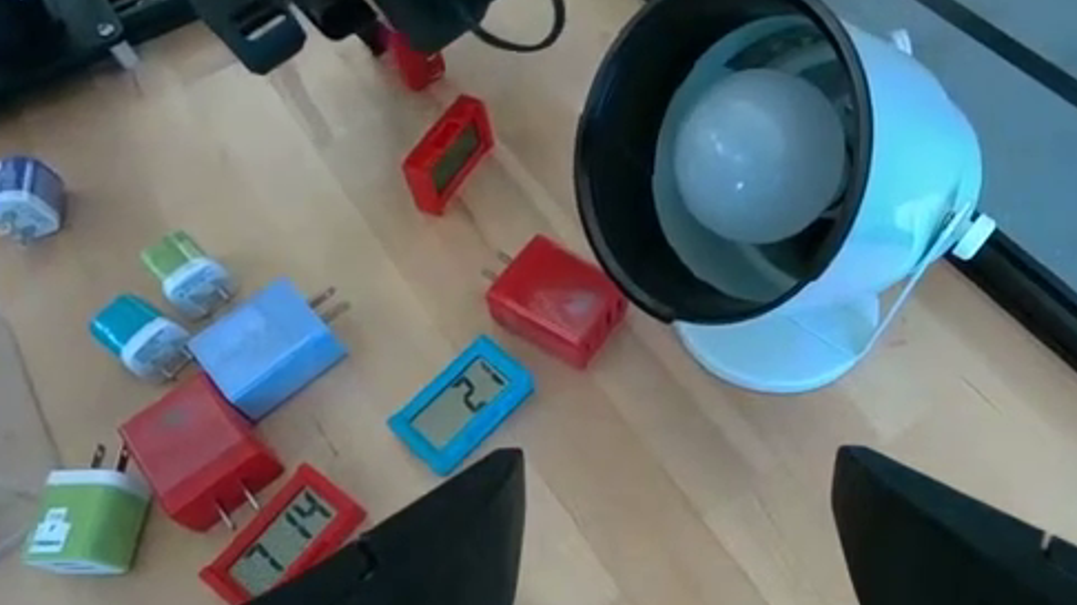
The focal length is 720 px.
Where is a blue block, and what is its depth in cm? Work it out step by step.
Position in the image: (264, 349)
Opposite edges: (217, 385), (316, 313)
Size in the image = √((316 - 217)² + (385 - 313)²) = 122 px
True size ≈ 5.5 cm
Distance = focal length × true size / size in the image = 720 × 5.5 / 122 = 32.5 cm
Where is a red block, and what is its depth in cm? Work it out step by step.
Position in the image: (202, 457)
Opposite edges: (159, 402), (238, 507)
Size in the image = √((238 - 159)² + (507 - 402)²) = 131 px
True size ≈ 6.1 cm
Distance = focal length × true size / size in the image = 720 × 6.1 / 131 = 33.5 cm
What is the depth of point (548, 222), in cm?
40.6
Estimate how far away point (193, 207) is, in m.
0.419
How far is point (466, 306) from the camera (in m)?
0.381
